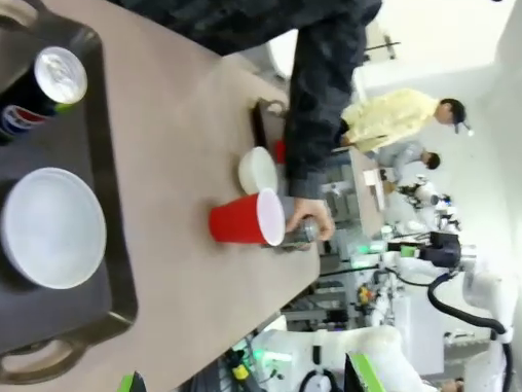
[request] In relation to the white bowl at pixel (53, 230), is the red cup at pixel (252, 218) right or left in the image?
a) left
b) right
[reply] b
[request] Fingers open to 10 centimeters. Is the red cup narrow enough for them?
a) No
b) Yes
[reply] b
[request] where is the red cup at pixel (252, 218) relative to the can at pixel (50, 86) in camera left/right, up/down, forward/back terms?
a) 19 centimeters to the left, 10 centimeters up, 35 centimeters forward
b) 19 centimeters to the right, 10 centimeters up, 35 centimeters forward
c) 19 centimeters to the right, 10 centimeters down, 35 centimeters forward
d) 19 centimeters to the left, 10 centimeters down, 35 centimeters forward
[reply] c
